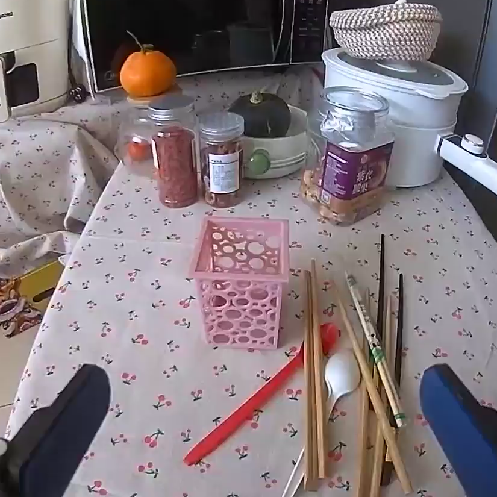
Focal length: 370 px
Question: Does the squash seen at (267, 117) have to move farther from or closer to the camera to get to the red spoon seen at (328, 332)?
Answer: closer

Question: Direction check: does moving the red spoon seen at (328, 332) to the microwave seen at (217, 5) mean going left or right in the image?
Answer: left

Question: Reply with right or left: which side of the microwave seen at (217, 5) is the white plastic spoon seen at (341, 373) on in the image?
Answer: right

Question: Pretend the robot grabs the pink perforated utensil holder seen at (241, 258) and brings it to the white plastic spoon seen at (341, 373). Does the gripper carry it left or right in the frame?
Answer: right

